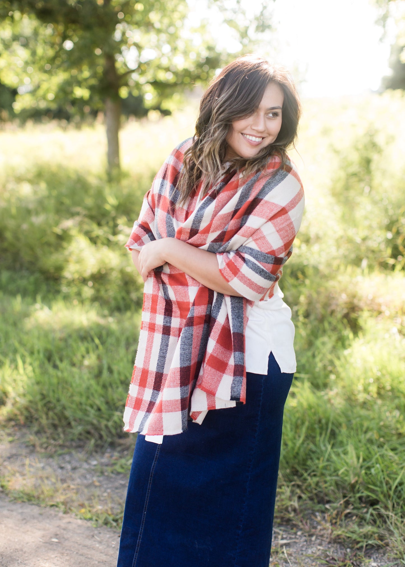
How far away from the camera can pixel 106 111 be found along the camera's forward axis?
7.37 m

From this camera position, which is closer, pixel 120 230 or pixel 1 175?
pixel 120 230

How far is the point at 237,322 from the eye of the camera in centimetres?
149

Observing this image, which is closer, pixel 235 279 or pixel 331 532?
pixel 235 279

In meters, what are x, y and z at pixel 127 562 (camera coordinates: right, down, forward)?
(-0.27, 1.00, 1.64)

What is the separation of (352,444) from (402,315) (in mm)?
1467

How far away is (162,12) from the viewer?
595cm

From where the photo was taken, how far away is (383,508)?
226 centimetres

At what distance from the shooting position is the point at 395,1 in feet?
12.7

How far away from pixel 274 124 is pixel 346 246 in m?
3.22

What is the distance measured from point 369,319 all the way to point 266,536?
2.35 meters

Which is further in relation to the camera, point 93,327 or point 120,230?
point 120,230

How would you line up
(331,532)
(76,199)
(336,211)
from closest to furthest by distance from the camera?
(331,532)
(336,211)
(76,199)

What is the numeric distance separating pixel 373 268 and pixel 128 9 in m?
4.86

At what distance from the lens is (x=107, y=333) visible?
4047 millimetres

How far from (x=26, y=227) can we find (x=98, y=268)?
5.17 ft

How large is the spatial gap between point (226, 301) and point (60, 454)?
78.8 inches

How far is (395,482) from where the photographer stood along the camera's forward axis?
224 cm

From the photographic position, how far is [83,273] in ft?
17.3

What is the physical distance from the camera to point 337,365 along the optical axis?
3.21 metres

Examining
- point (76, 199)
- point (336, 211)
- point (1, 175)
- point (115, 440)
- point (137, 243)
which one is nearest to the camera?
point (137, 243)

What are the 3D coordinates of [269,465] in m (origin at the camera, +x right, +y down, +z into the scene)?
(0.23, 0.63, 1.59)

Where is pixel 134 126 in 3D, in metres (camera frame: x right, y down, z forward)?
(-1.59, -3.71, 10.78)
